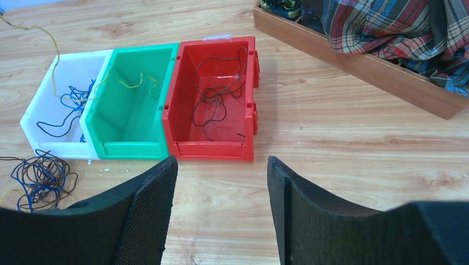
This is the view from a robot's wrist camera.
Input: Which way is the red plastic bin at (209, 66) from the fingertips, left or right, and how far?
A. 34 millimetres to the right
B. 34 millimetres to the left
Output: B
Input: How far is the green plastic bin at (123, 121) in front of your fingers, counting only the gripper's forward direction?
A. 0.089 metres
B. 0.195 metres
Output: B
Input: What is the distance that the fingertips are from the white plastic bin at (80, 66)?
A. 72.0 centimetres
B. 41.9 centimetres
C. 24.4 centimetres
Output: B
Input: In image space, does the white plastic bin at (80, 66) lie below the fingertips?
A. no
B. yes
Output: A
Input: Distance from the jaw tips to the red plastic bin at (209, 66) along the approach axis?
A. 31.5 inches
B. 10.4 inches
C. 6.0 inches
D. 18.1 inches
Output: B
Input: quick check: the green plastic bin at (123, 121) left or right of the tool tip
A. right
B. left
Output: B
